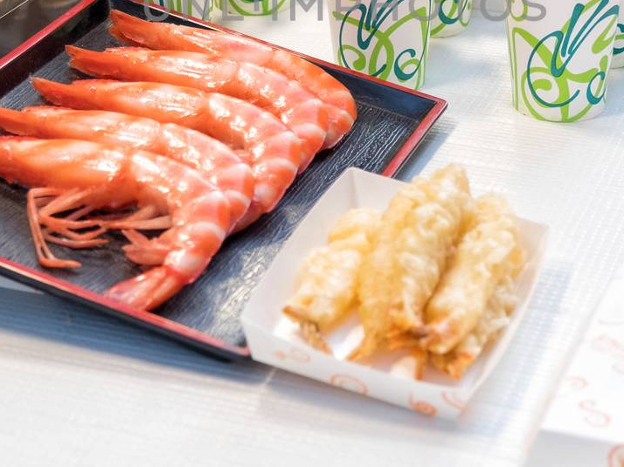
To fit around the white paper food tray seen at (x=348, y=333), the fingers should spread 5.0 inches.
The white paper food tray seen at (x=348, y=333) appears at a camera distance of 39.4 inches.
